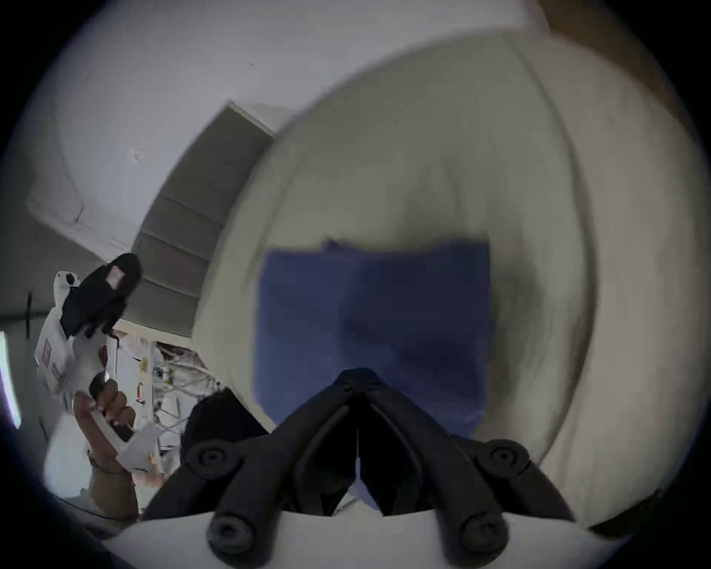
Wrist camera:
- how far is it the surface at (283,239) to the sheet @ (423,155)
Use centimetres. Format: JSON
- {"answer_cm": 22.8}
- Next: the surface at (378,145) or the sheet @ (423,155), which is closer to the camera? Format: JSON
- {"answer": "sheet @ (423,155)"}
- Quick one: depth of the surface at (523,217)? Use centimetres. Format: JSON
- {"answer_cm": 11.1}
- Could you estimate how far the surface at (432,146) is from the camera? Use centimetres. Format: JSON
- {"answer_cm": 18.0}
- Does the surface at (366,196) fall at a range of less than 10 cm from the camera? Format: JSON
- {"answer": false}
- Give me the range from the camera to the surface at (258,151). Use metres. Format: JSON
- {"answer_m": 0.885}
